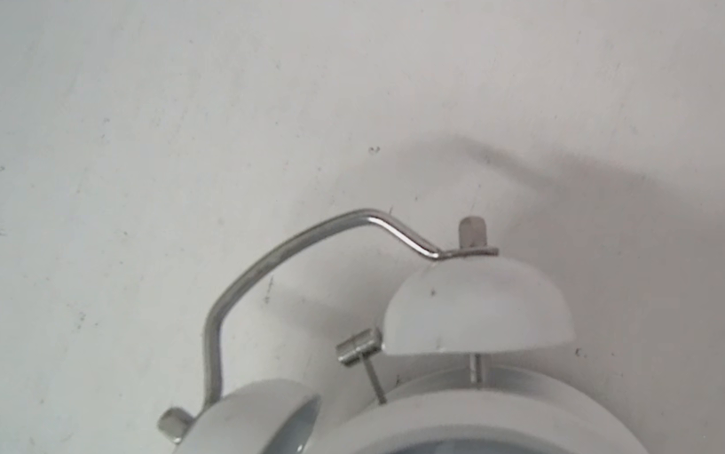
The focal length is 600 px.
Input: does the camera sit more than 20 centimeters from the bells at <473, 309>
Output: No.
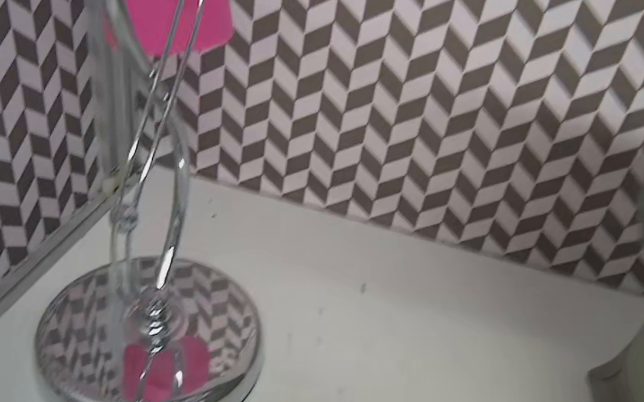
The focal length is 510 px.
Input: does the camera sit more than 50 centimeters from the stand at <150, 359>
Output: No.
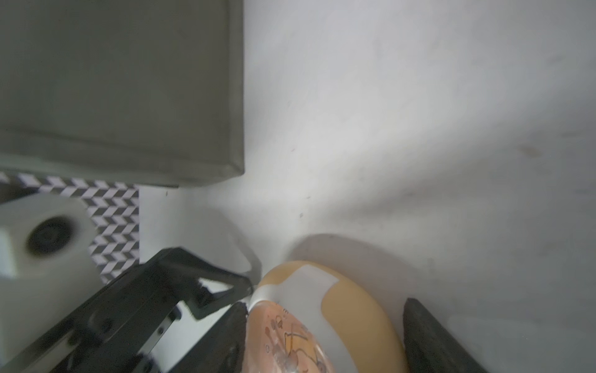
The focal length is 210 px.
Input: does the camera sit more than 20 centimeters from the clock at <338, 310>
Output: No.
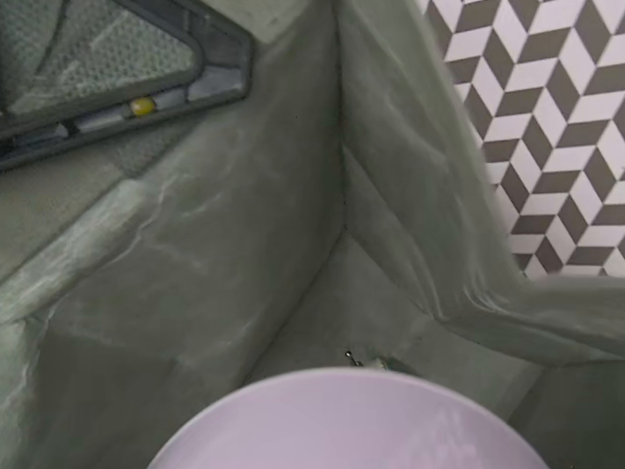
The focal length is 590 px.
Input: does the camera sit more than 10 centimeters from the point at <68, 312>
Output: Yes.
